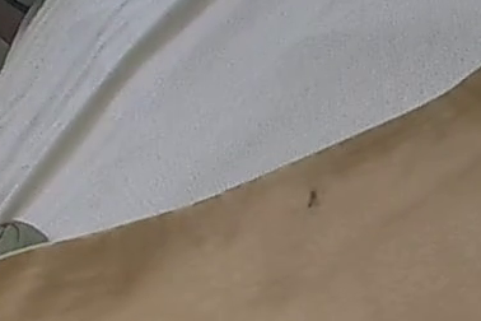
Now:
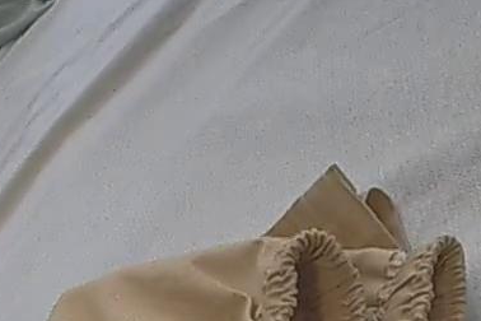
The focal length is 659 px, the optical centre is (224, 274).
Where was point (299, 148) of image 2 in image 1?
[396, 66]
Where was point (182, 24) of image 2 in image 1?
out of view
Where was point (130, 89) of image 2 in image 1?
[208, 17]
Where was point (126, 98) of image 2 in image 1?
[204, 25]
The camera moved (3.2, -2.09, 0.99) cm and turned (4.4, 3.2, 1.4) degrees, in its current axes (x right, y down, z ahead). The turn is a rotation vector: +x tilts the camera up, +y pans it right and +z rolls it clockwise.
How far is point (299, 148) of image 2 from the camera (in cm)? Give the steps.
In image 1: (396, 66)
Lens distortion: too large to triangulate
Depth by eye ≈ 34.1 cm
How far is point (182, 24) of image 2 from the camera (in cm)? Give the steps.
In image 1: out of view, so can't triangulate
Depth by eye ≈ 56.6 cm
